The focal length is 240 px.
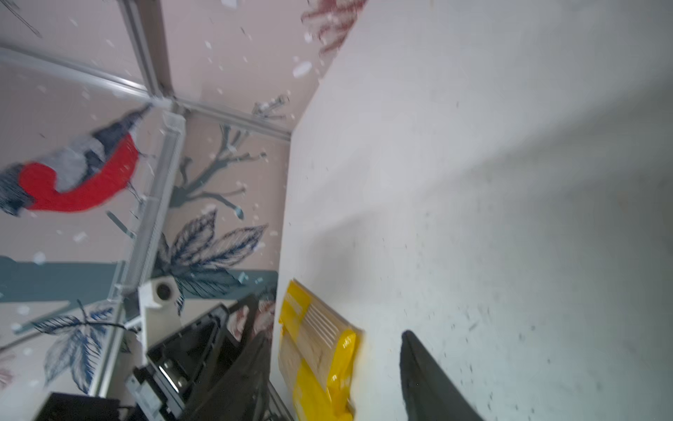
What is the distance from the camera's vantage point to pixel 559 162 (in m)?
0.15

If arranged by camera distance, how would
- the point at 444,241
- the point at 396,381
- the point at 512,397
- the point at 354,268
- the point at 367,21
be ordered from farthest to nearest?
the point at 367,21 > the point at 354,268 > the point at 396,381 > the point at 444,241 > the point at 512,397

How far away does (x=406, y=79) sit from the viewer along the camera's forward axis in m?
0.30

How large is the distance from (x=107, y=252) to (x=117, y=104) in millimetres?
393

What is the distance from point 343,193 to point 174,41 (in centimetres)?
57.2

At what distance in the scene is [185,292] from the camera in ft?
2.14

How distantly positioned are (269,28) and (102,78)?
50.6 centimetres

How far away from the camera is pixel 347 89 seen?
0.46 m

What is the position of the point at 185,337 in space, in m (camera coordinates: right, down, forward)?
(-0.145, 0.119, 0.229)

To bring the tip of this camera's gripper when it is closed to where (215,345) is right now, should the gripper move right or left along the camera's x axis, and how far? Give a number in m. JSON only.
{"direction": "left", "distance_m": 0.112}

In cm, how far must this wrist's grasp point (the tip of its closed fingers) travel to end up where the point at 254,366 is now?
3.1

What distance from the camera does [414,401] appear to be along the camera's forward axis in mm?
79

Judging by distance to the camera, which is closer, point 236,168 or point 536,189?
point 536,189

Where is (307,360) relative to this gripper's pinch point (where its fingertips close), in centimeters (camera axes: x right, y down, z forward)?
(-4.2, 17.2, 27.1)

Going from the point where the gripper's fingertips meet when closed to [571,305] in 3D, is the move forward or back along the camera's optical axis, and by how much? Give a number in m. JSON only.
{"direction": "forward", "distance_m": 0.037}

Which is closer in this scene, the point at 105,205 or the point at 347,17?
the point at 347,17

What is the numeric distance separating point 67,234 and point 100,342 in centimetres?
25.6

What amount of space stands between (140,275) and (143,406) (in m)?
0.47

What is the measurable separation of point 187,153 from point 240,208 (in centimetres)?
22.3

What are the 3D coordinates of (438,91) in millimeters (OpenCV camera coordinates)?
(107, -112, 246)

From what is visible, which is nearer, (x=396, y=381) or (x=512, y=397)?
(x=512, y=397)

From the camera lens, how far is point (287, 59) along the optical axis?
0.61m

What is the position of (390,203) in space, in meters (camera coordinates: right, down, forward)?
(0.067, -0.004, 0.288)

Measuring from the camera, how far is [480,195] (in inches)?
7.41

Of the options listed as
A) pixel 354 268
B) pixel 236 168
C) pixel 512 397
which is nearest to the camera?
pixel 512 397

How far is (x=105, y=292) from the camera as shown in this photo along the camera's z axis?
57.9 cm

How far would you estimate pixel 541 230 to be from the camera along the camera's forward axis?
0.15m
